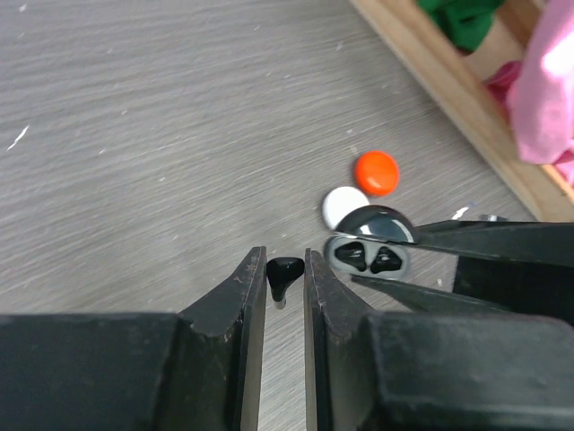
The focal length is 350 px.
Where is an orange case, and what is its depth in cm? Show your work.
Pixel: (376, 172)
Endpoints: (352, 173), (399, 173)
Size in pixels = 399 - 352 = 47 px
Physical size ~ 5.1 cm
Distance from the camera = focal length * physical size / size in pixels = 350 * 5.1 / 47 = 38.0 cm
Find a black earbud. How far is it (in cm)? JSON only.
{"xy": [285, 272], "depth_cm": 14.5}
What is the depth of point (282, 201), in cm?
34.3
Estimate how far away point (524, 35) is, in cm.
52.7
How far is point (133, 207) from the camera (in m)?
0.295
